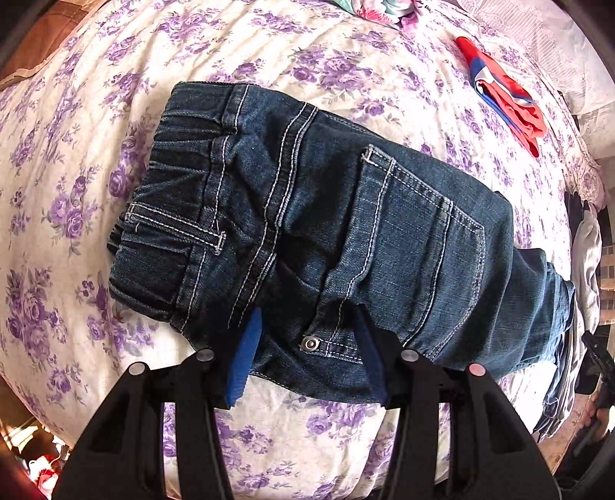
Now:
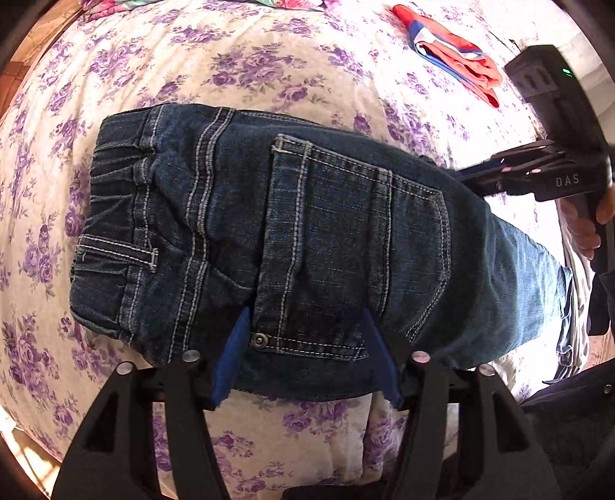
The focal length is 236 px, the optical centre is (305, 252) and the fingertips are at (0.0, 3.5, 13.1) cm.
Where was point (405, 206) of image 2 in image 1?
[456, 235]
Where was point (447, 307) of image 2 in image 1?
[467, 330]
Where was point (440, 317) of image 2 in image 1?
[461, 338]
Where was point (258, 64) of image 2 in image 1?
[339, 68]
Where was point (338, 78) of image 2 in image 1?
[410, 103]
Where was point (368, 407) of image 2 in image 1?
[381, 419]
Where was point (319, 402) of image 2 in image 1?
[343, 408]
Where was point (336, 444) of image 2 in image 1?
[346, 451]
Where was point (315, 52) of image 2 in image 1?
[392, 71]
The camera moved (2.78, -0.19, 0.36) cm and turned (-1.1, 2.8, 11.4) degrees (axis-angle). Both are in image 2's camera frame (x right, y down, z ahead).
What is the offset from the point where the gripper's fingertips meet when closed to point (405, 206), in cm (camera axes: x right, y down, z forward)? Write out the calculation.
Match in image 1: (456, 235)
Lens distortion: too large to triangulate
Estimated depth ≈ 12.1 cm
Right of the camera ≈ 5.5 cm
Down from the camera ≈ -2.6 cm
Offset = (right, down, depth) - fingertips = (5.5, -2.6, 12.1) - (0.0, 3.5, 13.1) = (5.5, -6.1, -1.0) cm
Between the fingers? no
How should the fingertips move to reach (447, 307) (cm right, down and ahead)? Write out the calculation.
Match in image 1: (467, 330)
Lens distortion: too large to triangulate
Estimated depth ≈ 13.0 cm
Right of the camera ≈ 9.2 cm
Down from the camera ≈ 3.6 cm
Offset = (right, down, depth) - fingertips = (9.2, 3.6, 13.0) - (0.0, 3.5, 13.1) = (9.2, 0.1, -0.1) cm
Between the fingers? no
